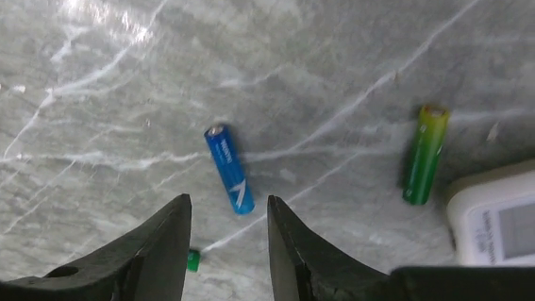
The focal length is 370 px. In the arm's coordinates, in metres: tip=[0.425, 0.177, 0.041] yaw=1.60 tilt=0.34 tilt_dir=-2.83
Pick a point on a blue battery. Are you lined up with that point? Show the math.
Blue battery: at (217, 136)
Spot straight below the gripper: (231, 182)
Error right in the picture ~ -0.005 m
Error up in the picture ~ 0.021 m
Picture right, in the arm's axes = (cos(yaw), sin(yaw)) = (cos(1.60), sin(1.60)) = (-0.029, 1.000)
Picture up, in the arm's axes = (-sin(yaw), cos(yaw)) = (-1.000, -0.029)
Move = error right * picture right + error up * picture up = -0.005 * (-0.029, 1.000) + 0.021 * (-1.000, -0.029) = (-0.021, -0.006) m
Goal = tip + move = (0.425, 0.177) + (-0.021, -0.006) = (0.404, 0.171) m
Distance to move = sqrt((-0.021)**2 + (-0.006)**2) = 0.022 m
Lined up (within 0.02 m)? 0.022 >= 0.02, so no
